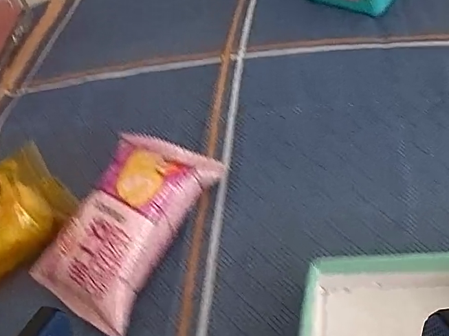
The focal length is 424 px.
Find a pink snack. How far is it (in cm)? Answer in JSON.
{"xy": [126, 238], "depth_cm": 19.2}
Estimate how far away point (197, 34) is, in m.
0.313
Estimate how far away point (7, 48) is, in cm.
37.5
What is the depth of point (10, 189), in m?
0.218
